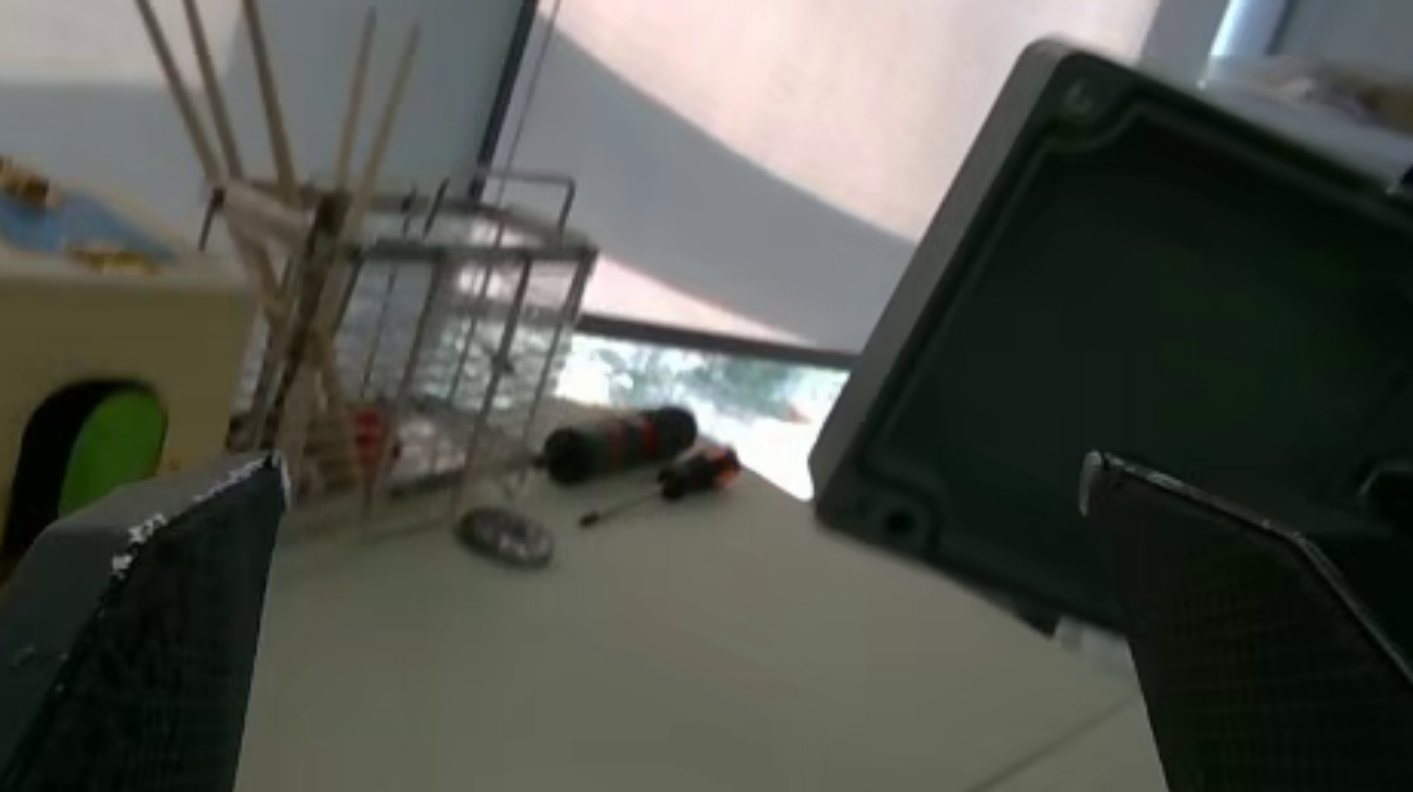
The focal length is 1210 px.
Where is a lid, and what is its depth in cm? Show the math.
Position in the image: (1154, 353)
Edge pixels: (921, 245), (1372, 471)
Apparent size = sqrt((1372 - 921)^2 + (471 - 245)^2) = 504 px
Actual size ≈ 5.8 cm
Depth = focal length * actual size / apparent size = 1210 * 5.8 / 504 = 13.9 cm
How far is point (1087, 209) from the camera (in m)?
0.13
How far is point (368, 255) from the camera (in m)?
0.48
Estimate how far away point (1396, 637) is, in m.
0.07
